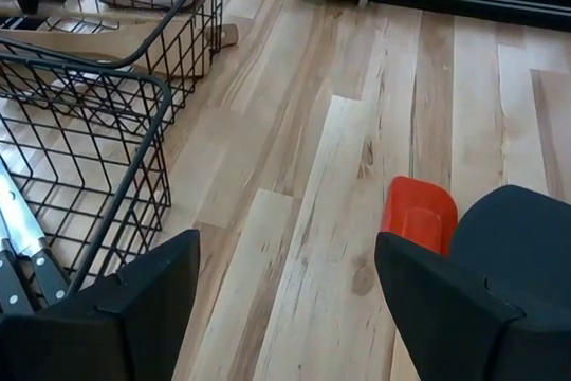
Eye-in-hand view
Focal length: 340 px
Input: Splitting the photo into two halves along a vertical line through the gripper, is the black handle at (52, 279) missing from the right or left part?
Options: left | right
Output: right
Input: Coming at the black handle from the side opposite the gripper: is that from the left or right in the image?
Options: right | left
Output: left
